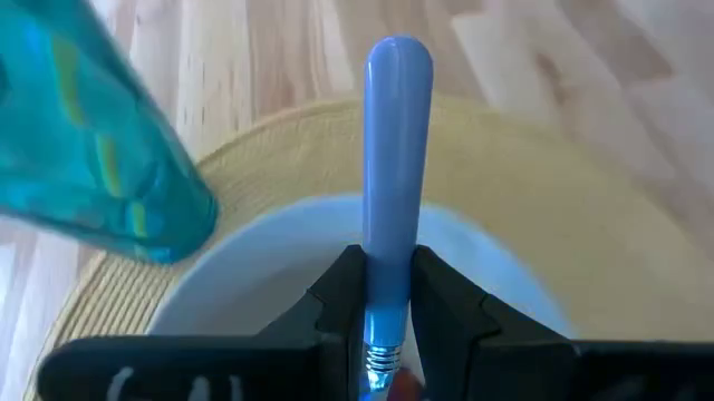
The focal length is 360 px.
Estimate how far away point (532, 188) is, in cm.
21.8
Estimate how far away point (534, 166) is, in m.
0.225
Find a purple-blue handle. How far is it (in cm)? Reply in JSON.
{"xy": [397, 68], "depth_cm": 7.7}
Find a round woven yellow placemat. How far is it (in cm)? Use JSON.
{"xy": [614, 257], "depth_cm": 19.5}
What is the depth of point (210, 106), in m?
0.275
